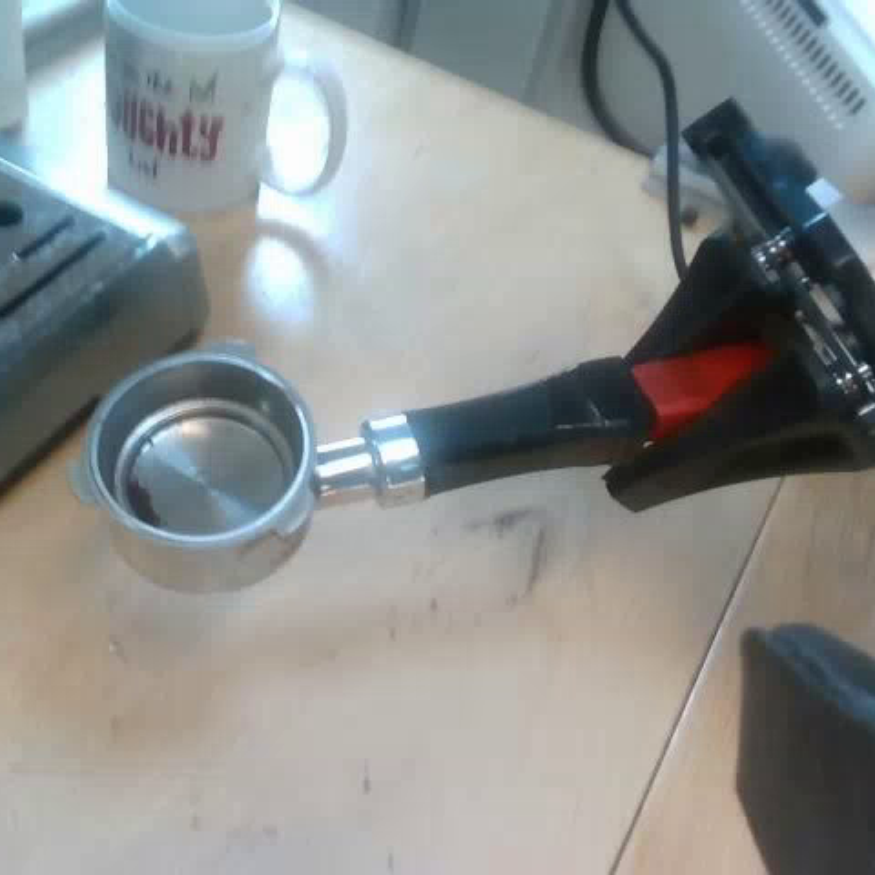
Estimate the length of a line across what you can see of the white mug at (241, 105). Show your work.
Physical size ≈ 11.3 cm
Endpoints: (108, 105), (345, 105)
Size in the image = 345 - 108 = 237 px
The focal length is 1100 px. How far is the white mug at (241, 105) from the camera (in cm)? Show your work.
Depth = focal length * physical size / size in the image = 1100 * 11.3 / 237 = 52.4 cm
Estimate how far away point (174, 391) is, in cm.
33.2
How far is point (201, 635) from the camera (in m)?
0.395
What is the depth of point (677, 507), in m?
0.473
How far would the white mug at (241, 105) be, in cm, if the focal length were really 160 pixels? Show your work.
Depth = focal length * physical size / size in the image = 160 * 11.3 / 237 = 7.6 cm
